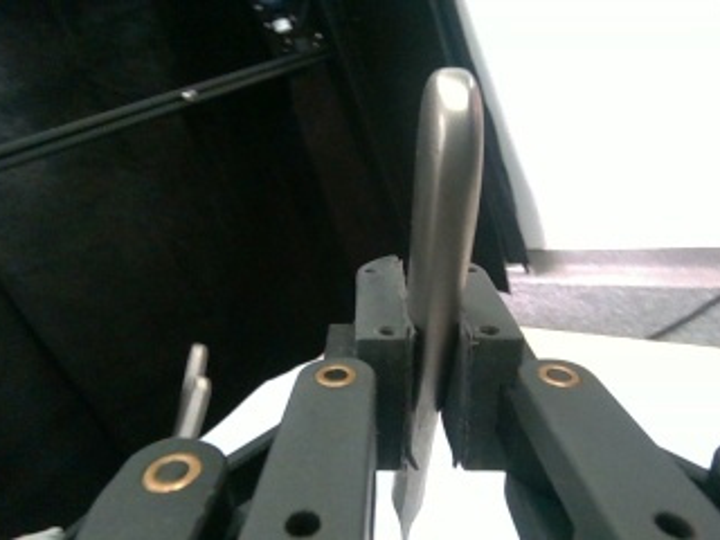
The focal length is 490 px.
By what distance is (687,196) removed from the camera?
1541 mm

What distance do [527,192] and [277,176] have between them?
40.79 inches

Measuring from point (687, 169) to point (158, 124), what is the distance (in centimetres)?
156.2

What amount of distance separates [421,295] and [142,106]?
124.1 centimetres

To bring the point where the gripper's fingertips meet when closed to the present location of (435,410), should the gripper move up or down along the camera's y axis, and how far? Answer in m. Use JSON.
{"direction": "down", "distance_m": 0.017}

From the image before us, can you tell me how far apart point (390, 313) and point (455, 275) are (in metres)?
0.01

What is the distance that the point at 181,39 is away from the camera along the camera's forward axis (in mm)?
1266

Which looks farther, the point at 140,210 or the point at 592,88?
the point at 592,88

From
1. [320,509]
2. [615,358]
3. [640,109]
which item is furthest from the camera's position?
[640,109]

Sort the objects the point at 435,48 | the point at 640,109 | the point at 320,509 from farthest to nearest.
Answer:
the point at 640,109
the point at 435,48
the point at 320,509

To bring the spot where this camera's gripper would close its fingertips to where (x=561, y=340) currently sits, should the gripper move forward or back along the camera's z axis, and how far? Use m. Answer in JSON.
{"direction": "forward", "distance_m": 0.397}

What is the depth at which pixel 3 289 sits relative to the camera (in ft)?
3.52

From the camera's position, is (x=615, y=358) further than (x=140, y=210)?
No

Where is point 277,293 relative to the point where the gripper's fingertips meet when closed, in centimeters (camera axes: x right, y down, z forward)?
(-25.9, 6.3, 137.6)

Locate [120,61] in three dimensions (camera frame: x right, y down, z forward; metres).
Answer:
(-0.573, -0.498, 1.179)

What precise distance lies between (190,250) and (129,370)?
333mm

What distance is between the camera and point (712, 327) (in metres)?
1.33

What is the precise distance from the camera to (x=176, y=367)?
1.29m

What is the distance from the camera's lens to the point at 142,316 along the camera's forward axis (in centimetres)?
123.4

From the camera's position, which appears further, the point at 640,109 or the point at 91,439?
the point at 640,109

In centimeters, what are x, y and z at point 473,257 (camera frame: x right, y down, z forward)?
(37.1, -4.0, 158.1)

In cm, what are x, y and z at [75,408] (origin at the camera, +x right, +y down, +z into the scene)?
(-67.5, 32.9, 117.1)

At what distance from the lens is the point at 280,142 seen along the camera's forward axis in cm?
147.2

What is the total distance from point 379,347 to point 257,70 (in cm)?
140.9

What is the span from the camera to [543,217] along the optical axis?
195.4 centimetres

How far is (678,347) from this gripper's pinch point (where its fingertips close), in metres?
0.43

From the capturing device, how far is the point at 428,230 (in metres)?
0.08
